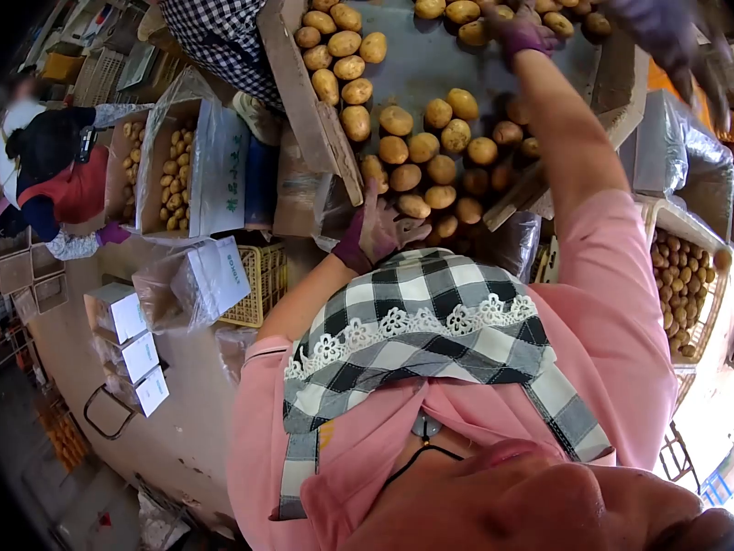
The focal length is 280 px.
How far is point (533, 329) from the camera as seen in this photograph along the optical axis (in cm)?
18.2

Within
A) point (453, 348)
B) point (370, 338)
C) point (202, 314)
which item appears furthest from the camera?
point (202, 314)

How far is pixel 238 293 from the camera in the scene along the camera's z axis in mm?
1017

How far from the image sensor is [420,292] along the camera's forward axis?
0.260m

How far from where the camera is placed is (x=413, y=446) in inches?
6.45

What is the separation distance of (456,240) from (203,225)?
692 mm

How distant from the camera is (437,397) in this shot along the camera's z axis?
17.2cm

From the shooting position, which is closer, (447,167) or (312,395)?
(312,395)

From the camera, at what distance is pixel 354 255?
0.405 m

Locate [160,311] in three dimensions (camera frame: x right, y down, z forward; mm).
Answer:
(-838, 142, 918)

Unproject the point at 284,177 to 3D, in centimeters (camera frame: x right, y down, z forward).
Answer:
(-26.6, -30.8, 83.4)

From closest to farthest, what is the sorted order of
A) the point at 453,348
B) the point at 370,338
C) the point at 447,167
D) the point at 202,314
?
the point at 453,348 < the point at 370,338 < the point at 447,167 < the point at 202,314

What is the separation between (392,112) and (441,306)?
11.90 inches

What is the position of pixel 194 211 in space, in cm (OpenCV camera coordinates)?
(-46.3, -16.8, 64.1)

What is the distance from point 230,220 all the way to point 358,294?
744mm

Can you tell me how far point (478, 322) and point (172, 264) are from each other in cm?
97.0

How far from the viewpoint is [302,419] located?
193mm

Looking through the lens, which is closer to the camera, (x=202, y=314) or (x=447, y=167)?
(x=447, y=167)

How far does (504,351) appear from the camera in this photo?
17.8cm

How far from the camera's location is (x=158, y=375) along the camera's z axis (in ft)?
4.767

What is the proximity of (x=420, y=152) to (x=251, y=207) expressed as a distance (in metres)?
0.706

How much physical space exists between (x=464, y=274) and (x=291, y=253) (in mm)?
1292
